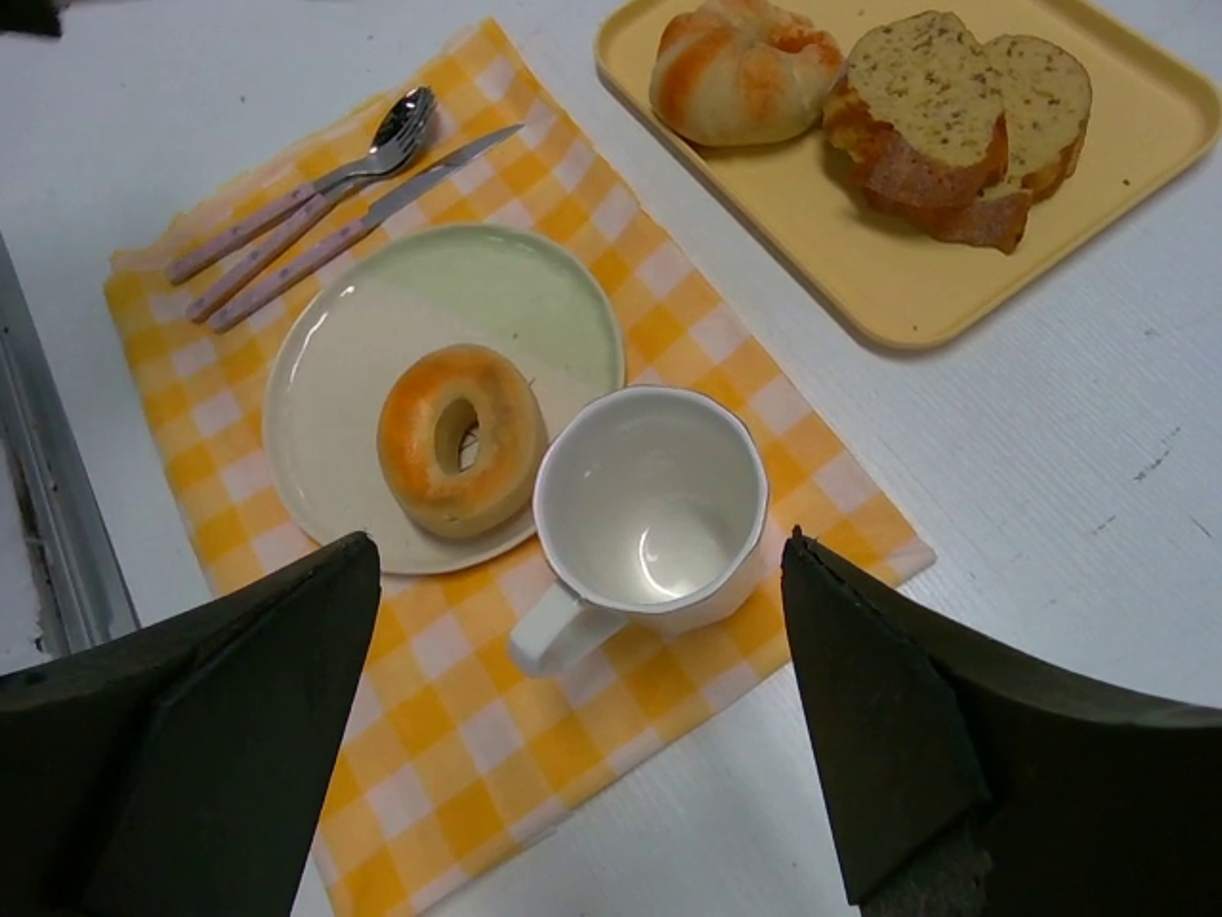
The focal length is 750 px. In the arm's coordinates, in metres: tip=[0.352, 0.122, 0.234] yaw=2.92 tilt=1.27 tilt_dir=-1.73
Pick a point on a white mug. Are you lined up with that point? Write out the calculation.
White mug: at (650, 501)
Spot straight below the gripper: (683, 672)
Error right in the image: about -0.010 m
Error up in the image: about 0.071 m
Image right, in the arm's axes = (cos(yaw), sin(yaw)) = (cos(2.92), sin(2.92)) = (-0.976, 0.220)
Image up, in the arm's axes = (-sin(yaw), cos(yaw)) = (-0.220, -0.976)
Move = error right * image right + error up * image up = -0.010 * (-0.976, 0.220) + 0.071 * (-0.220, -0.976) = (-0.006, -0.071) m
New position = tip + move = (0.352, 0.122) + (-0.006, -0.071) = (0.346, 0.051) m
Length of the move = sqrt((-0.006)^2 + (-0.071)^2) = 0.071 m
Lined up (within 0.02 m)? 0.071 >= 0.02, so no
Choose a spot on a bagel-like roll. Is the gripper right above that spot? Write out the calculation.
Bagel-like roll: at (461, 436)
Spot straight below the gripper: (683, 672)
Error right in the image: about -0.109 m
Error up in the image: about 0.115 m
Image right, in the arm's axes = (cos(yaw), sin(yaw)) = (cos(2.92), sin(2.92)) = (-0.976, 0.220)
Image up, in the arm's axes = (-sin(yaw), cos(yaw)) = (-0.220, -0.976)
Move = error right * image right + error up * image up = -0.109 * (-0.976, 0.220) + 0.115 * (-0.220, -0.976) = (0.081, -0.136) m
New position = tip + move = (0.352, 0.122) + (0.081, -0.136) = (0.433, -0.014) m
Length of the move = sqrt(0.081^2 + (-0.136)^2) = 0.158 m
Lined up (within 0.02 m)? 0.158 >= 0.02, so no
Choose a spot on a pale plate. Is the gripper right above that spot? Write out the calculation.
Pale plate: at (335, 373)
Spot straight below the gripper: (683, 672)
Error right in the image: about -0.198 m
Error up in the image: about 0.170 m
Image right, in the arm's axes = (cos(yaw), sin(yaw)) = (cos(2.92), sin(2.92)) = (-0.976, 0.220)
Image up, in the arm's axes = (-sin(yaw), cos(yaw)) = (-0.220, -0.976)
Move = error right * image right + error up * image up = -0.198 * (-0.976, 0.220) + 0.170 * (-0.220, -0.976) = (0.156, -0.209) m
New position = tip + move = (0.352, 0.122) + (0.156, -0.209) = (0.508, -0.087) m
Length of the move = sqrt(0.156^2 + (-0.209)^2) = 0.261 m
Lined up (within 0.02 m)? 0.261 >= 0.02, so no
